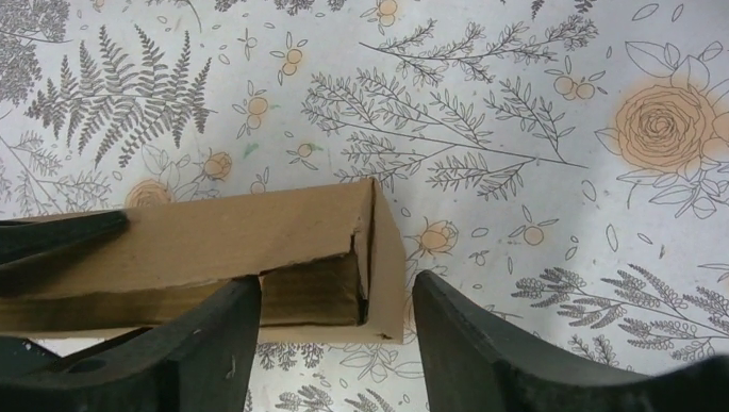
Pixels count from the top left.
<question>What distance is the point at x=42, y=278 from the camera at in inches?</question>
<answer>6.2 inches</answer>
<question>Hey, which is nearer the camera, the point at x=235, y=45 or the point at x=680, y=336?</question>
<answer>the point at x=680, y=336</answer>
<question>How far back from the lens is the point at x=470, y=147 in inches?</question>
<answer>9.7 inches</answer>
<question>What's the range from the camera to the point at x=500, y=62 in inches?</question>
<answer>9.7 inches</answer>
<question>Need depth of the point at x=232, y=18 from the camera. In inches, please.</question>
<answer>11.5 inches</answer>
